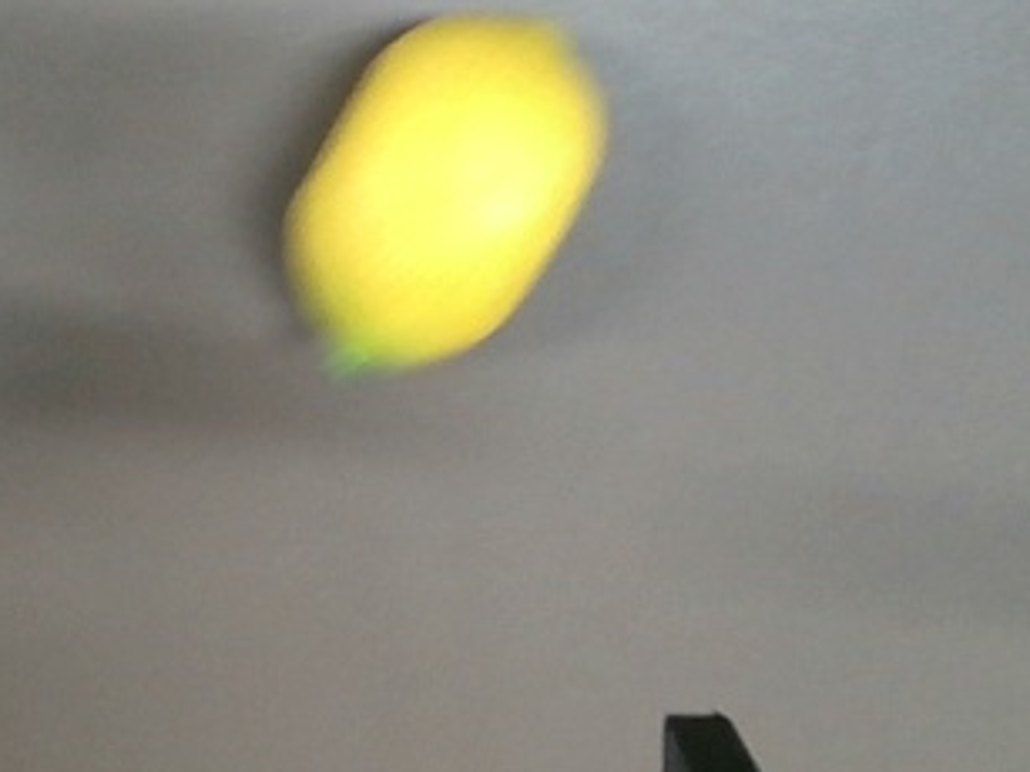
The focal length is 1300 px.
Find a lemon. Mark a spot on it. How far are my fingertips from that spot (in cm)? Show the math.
Where the fingertips would meet: at (285, 736), depth ≈ 16.4 cm
Lemon: at (441, 193), depth ≈ 27.3 cm
Forward = object depth − fingertip depth = 27.3 − 16.4 = 10.9 cm
Right of the fingertips ≈ 2.6 cm
Down from the fingertips ≈ -7.5 cm
Distance = √(forward² + right² + down²) = √(10.9² + 2.6² + (-7.5)²) = 13.5 cm
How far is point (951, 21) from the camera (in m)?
0.333
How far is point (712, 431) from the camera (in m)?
0.354
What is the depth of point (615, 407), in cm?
35.3
